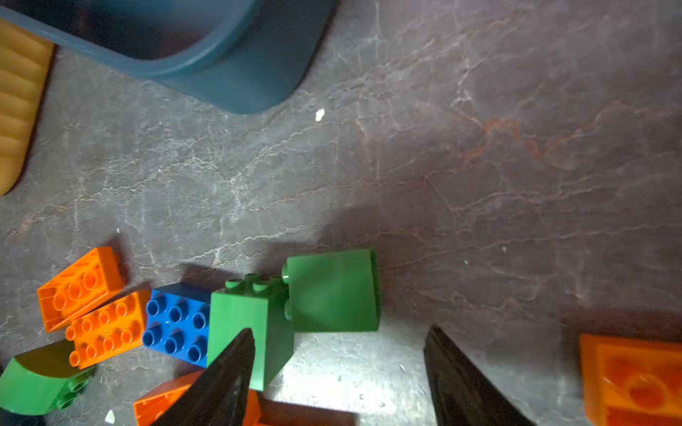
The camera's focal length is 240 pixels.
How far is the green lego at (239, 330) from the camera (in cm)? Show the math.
Physical span: about 4.3 cm
Endpoints: (209, 328), (293, 335)
Apparent span = sqrt((293 - 209)^2 + (335 - 328)^2) = 84 px
Distance = focal length * physical span / apparent span = 240 * 4.3 / 84 = 12.3 cm
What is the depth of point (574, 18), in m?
0.12
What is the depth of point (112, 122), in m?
0.19
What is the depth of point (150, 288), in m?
0.17
